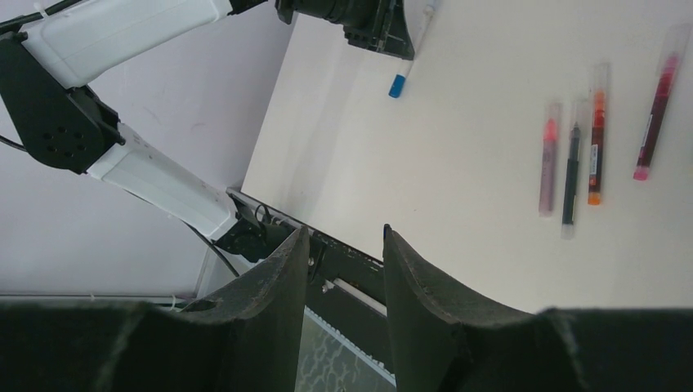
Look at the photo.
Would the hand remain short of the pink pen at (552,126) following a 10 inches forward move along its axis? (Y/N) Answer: N
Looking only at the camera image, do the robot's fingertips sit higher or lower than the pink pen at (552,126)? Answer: Lower
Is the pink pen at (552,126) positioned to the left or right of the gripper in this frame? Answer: Right
